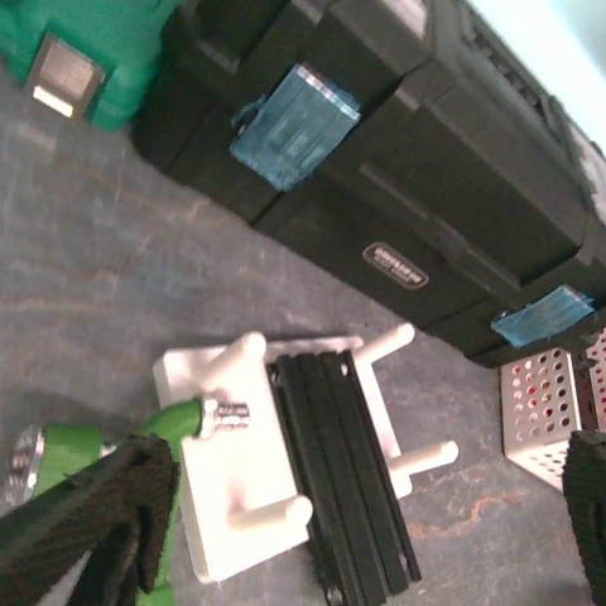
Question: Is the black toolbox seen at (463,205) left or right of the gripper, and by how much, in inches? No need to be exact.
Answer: 2 right

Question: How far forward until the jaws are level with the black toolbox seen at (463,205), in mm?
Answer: 266

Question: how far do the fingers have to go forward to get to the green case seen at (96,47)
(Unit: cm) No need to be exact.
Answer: 25

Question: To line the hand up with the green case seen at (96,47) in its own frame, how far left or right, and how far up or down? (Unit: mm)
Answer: 166 left, 87 up

